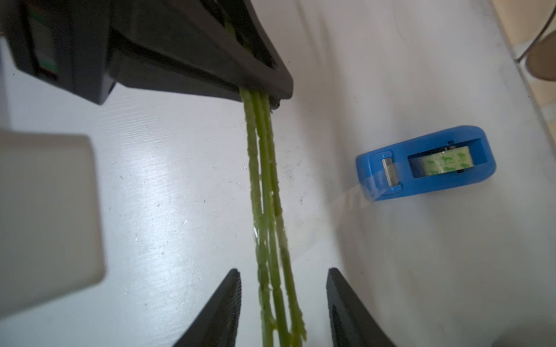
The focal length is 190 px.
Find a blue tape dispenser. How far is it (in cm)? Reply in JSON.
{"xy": [436, 183], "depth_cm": 18.7}
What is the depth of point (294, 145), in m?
0.23
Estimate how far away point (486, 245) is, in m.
0.22
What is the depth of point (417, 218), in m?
0.22
